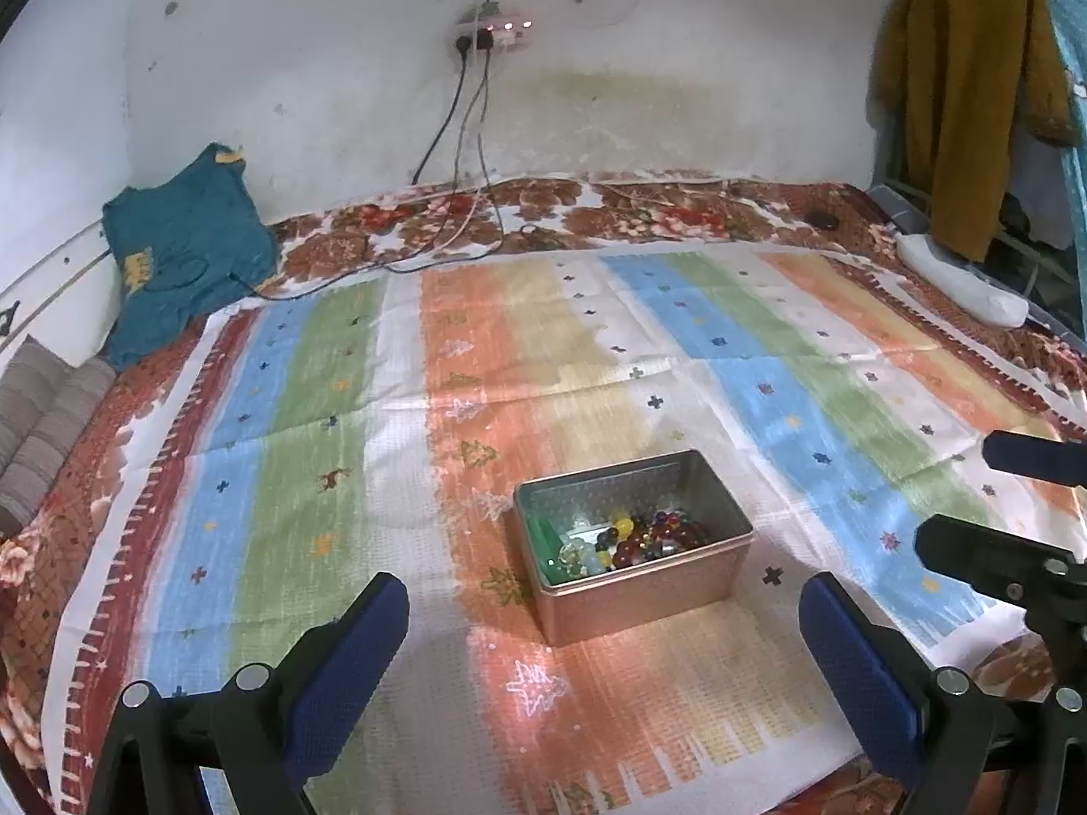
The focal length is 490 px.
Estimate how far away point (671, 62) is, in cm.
91.9
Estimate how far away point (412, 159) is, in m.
0.938
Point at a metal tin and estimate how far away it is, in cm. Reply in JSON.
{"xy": [609, 602], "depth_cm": 28.6}
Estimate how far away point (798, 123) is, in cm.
108.1
